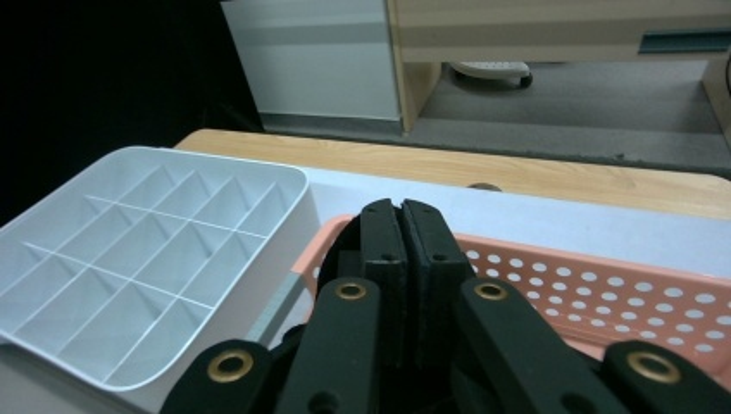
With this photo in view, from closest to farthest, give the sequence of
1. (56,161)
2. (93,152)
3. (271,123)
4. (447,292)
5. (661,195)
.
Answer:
(447,292) < (661,195) < (56,161) < (93,152) < (271,123)

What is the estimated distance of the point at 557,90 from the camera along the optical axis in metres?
1.68

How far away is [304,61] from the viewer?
5.186 ft

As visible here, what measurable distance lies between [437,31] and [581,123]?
0.67 metres

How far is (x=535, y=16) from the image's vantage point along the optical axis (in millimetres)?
1188

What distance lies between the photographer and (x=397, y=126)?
163.9 cm

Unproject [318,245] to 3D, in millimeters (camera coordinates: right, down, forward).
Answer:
(-35, 29, 288)

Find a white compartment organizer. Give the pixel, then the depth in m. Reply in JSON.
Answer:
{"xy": [156, 233], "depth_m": 0.418}

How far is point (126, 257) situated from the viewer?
390 millimetres

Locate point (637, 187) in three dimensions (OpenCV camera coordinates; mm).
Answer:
(302, -23, 410)

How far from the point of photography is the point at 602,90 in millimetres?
1610

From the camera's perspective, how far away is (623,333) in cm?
26.1

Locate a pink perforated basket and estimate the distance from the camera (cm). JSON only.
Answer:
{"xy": [559, 266], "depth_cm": 24.7}

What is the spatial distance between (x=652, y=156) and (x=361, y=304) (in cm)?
154.9

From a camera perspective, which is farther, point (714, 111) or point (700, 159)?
point (714, 111)

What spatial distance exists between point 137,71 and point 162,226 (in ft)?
3.48

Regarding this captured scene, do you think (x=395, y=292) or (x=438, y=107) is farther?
(x=438, y=107)

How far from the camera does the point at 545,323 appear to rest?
2.44 inches

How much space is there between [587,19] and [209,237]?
1.28 meters
